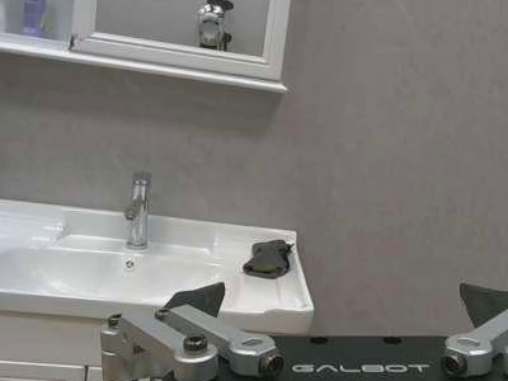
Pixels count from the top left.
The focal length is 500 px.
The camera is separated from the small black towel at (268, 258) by 110.6cm.
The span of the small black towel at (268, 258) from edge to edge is 8.5cm.
